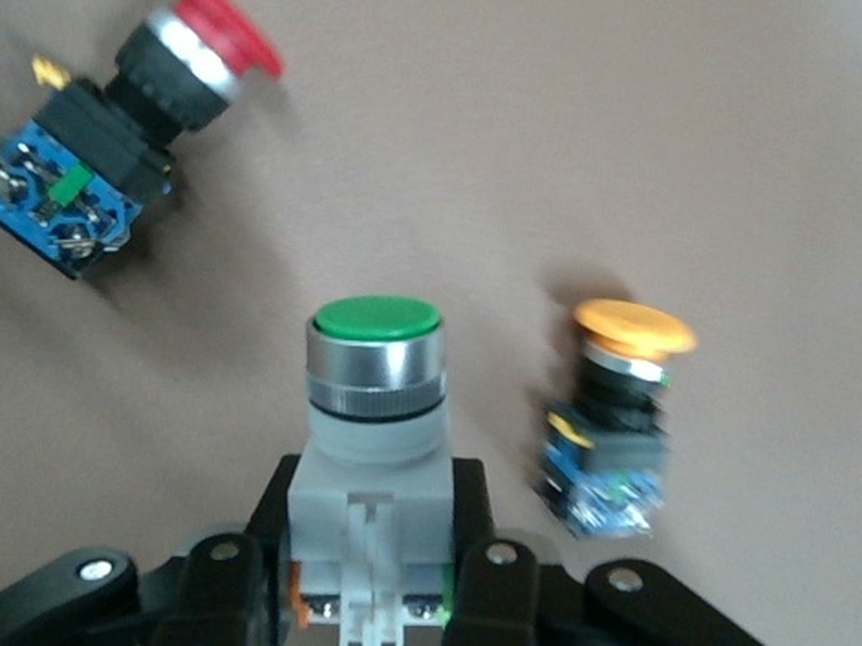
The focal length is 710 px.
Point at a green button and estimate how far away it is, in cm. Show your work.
Location: (368, 317)
Endpoints: (315, 319), (440, 319)
Apparent size = 440 − 315 = 125 px
Actual size ≈ 2.3 cm
Distance = focal length × actual size ÷ apparent size = 710 × 2.3 ÷ 125 = 13.1 cm
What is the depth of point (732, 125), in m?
0.262
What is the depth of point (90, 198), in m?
0.164
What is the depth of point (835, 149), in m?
0.281
